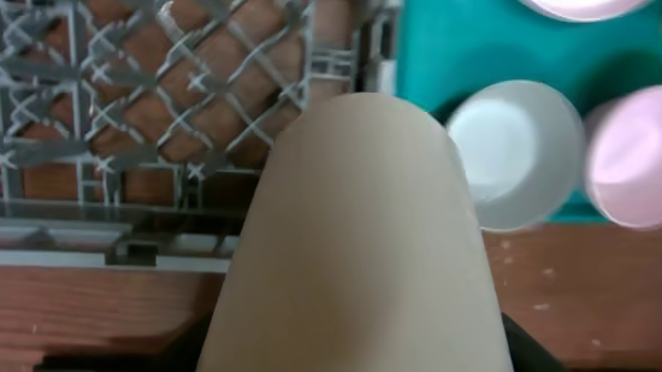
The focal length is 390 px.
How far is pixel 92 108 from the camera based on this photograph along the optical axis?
0.299 meters

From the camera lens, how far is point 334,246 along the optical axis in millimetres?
75

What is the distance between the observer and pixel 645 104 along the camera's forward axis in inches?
13.01

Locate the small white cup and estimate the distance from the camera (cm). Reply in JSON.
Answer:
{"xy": [356, 254], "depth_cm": 7.3}

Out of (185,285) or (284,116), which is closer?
(284,116)

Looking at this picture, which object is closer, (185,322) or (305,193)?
(305,193)

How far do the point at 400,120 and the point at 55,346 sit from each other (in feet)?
1.281

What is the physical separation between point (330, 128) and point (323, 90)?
8.62 inches

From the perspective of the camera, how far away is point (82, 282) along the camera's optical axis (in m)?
0.340

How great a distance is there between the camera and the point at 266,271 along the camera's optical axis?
7.8cm

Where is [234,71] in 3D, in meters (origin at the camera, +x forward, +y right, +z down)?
(0.305, -0.074, -0.087)

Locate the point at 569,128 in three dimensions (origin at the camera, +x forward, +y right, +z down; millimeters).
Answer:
(303, 192, -46)

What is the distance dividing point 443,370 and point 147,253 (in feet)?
0.710

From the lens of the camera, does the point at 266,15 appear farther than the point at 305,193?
Yes

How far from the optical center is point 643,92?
1.001ft

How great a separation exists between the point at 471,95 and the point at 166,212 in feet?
0.890

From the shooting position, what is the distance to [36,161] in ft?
1.002

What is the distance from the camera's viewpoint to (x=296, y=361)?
62mm
